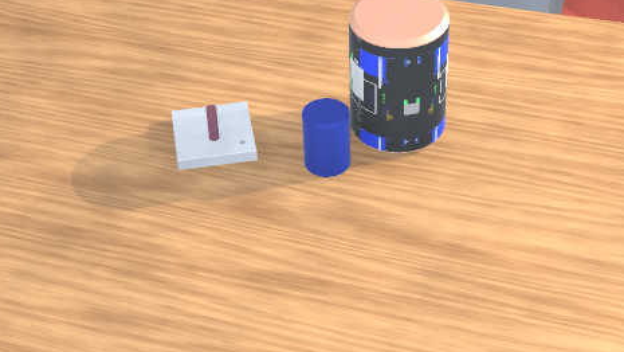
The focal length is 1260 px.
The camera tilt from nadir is 47°.
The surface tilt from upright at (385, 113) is 0°.
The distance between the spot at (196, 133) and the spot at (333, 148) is 4.6 inches.
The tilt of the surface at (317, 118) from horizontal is 1°.
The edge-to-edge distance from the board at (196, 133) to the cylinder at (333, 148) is 1.4 inches.
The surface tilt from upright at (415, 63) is 0°.
